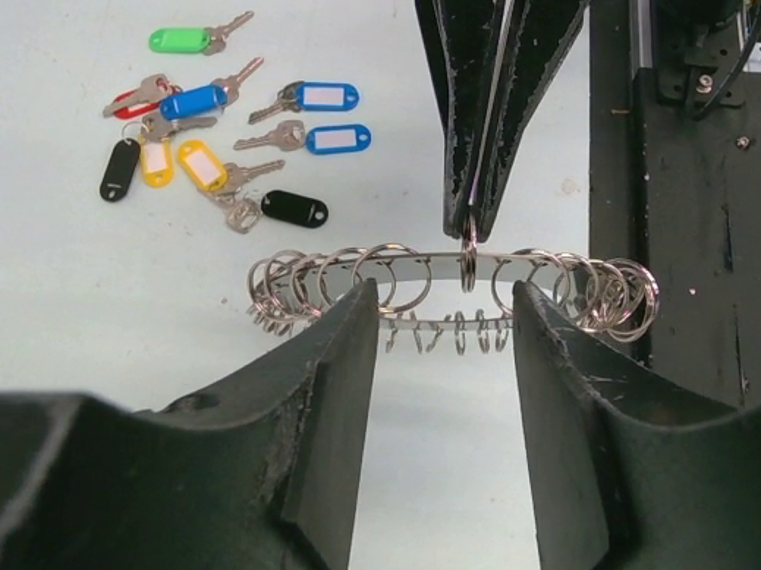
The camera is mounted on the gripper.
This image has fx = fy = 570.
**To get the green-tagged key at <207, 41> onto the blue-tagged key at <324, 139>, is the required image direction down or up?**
down

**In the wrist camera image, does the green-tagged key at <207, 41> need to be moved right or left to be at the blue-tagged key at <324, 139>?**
right

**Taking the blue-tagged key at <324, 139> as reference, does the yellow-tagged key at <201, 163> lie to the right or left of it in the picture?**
left

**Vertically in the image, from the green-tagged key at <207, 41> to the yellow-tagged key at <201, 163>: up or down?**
down

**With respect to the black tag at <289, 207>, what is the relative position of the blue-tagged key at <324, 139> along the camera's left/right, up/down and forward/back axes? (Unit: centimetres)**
right by 2.0, up by 5.1, forward by 2.2

